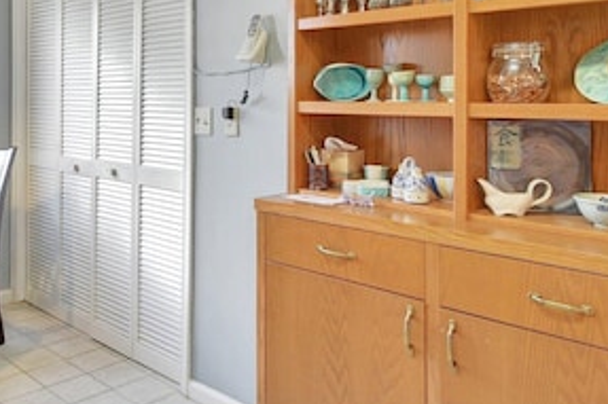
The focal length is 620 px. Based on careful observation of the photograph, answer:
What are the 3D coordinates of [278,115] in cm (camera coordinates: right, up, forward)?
(-10, 33, 233)

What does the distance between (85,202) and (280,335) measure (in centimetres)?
164

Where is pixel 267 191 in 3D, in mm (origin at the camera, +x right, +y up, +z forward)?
(-149, 48, 2397)

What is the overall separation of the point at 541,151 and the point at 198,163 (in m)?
1.35

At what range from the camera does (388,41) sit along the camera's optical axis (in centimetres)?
211

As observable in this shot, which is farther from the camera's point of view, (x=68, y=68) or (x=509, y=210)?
(x=68, y=68)

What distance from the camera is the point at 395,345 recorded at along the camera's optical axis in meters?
1.85

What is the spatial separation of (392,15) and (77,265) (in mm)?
2332

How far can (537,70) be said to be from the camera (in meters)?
1.77

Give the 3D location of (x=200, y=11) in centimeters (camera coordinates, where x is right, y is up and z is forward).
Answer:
(-44, 81, 253)

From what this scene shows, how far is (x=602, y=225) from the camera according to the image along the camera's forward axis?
5.44 ft

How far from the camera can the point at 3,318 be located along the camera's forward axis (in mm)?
3477

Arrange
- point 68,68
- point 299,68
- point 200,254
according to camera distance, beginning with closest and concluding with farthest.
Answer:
point 299,68, point 200,254, point 68,68

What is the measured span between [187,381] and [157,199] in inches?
31.4

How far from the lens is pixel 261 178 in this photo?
7.92ft

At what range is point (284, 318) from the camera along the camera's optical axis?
2.09 meters

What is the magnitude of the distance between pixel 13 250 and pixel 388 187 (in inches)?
106

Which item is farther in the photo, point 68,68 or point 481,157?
point 68,68

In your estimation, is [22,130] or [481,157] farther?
[22,130]

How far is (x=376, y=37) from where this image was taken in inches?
84.2

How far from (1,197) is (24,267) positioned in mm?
828

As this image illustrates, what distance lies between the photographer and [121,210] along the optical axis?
3.06 metres

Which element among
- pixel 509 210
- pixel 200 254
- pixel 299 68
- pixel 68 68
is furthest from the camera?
pixel 68 68
